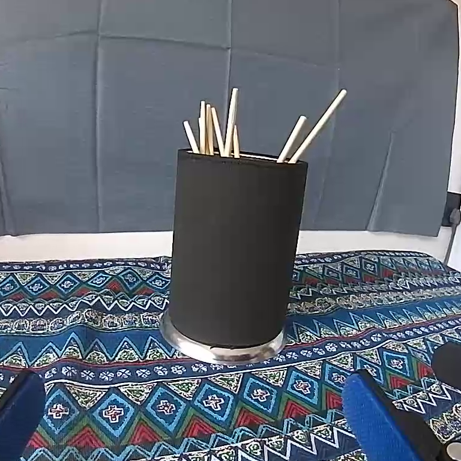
[request] check: width of the black cylindrical utensil holder < 5 cm? Answer in JSON.
[reply] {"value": false}
[request] What's the camera's distance to the grey cloth? I need it in cm. Answer in JSON.
[reply] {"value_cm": 50.4}
[request] Need the closer of the black cylindrical utensil holder and the patterned blue tablecloth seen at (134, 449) to the camera. Answer in JSON.
[reply] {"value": "patterned blue tablecloth"}
